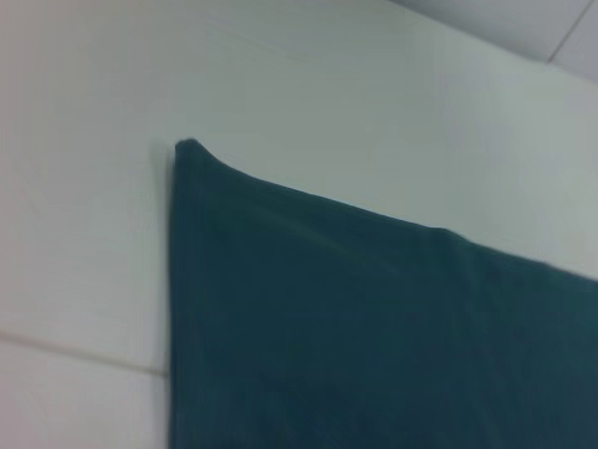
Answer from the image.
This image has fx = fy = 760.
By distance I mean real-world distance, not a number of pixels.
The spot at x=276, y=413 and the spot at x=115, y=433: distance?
Approx. 69 millimeters

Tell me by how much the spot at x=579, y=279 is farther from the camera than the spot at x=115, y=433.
Approx. 246 millimeters

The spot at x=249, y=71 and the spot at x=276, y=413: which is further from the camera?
The spot at x=249, y=71

